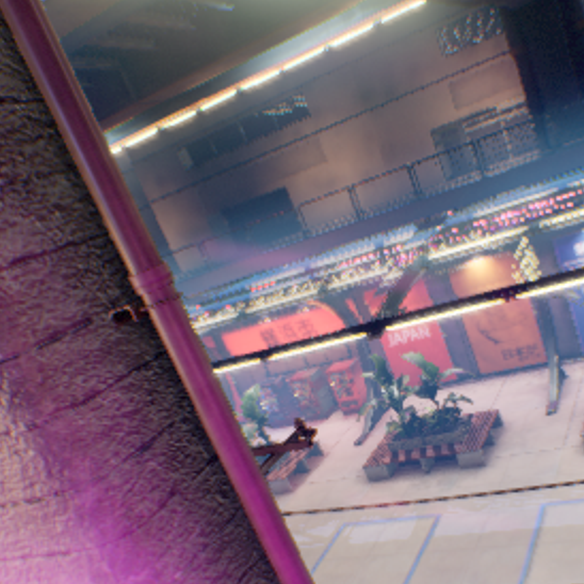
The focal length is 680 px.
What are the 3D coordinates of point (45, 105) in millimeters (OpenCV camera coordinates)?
(-1371, -1012, 4393)

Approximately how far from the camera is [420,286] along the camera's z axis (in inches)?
1007

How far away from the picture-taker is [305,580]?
14.7 ft

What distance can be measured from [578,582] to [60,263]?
12469mm

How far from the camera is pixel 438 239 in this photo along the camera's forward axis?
50.2ft

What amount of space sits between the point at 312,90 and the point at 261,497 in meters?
45.7

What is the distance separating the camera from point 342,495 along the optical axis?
20.8 m

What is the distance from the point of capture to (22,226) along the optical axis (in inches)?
158

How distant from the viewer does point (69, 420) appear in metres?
3.88

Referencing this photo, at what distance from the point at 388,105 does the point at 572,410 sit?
29864 mm

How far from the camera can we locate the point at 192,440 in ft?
14.9

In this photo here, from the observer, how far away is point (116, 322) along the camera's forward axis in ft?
14.1

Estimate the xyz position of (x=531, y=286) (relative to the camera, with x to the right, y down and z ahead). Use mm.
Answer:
(3675, -47, 10154)

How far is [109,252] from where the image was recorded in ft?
14.6

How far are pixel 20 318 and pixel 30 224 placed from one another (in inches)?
21.4

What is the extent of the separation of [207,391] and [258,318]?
2533 cm

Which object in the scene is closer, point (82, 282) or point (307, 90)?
point (82, 282)

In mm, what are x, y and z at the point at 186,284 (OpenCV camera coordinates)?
(-4387, -48, 30985)

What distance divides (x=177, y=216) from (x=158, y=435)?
52772 millimetres

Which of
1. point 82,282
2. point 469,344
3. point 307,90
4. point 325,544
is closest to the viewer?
point 82,282

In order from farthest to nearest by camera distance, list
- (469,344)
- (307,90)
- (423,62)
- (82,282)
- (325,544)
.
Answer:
(307,90) > (423,62) > (469,344) > (325,544) > (82,282)

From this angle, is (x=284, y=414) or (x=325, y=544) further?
(x=284, y=414)
